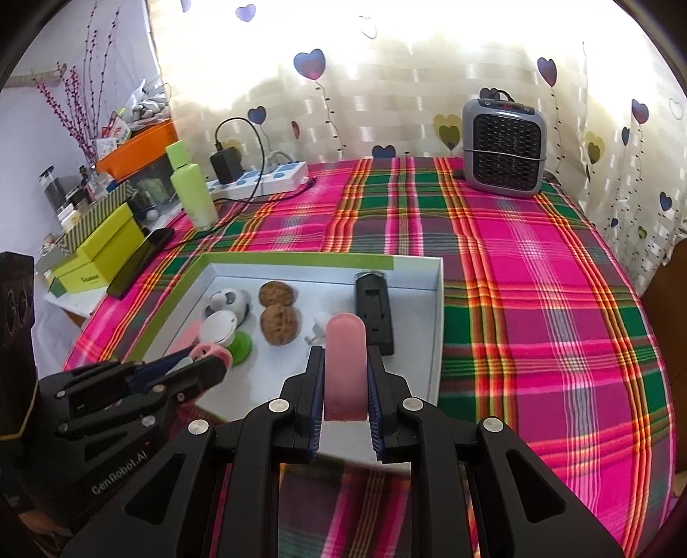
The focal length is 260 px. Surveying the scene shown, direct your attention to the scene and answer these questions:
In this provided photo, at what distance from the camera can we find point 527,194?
0.276 metres

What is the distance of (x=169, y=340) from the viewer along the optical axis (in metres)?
0.216

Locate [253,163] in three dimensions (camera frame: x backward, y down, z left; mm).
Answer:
(-553, -296, 207)

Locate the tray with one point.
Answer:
(436, 326)

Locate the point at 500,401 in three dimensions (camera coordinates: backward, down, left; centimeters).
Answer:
(-13.4, 7.2, -10.1)

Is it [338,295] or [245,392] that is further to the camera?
[338,295]

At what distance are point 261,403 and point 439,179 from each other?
36.6 cm

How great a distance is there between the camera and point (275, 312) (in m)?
0.188

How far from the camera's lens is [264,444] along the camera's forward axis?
0.061 metres

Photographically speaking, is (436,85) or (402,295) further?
(436,85)

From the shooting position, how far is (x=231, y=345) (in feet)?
0.628

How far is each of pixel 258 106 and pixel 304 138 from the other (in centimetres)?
13.6

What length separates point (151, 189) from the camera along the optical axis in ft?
1.544

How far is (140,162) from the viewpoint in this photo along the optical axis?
0.407 m

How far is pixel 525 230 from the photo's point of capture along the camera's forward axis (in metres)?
0.241

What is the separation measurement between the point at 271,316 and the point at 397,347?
9.3 cm

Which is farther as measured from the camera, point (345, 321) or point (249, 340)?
point (249, 340)

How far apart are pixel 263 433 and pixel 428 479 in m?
0.046
